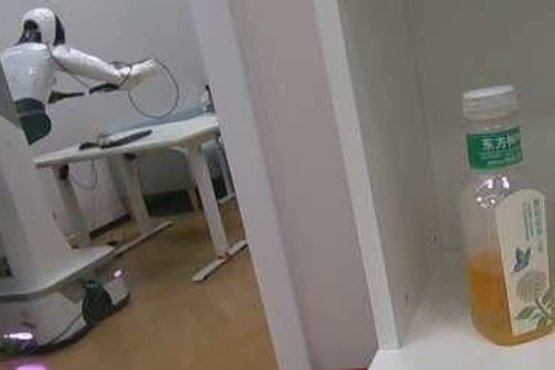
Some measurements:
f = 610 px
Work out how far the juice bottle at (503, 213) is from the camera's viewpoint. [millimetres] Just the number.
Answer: 460
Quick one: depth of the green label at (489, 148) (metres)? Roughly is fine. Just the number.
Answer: 0.46
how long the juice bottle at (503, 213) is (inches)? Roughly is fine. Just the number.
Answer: 8
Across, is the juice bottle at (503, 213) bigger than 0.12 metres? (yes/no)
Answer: no
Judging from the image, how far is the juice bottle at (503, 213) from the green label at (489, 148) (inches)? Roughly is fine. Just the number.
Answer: 2
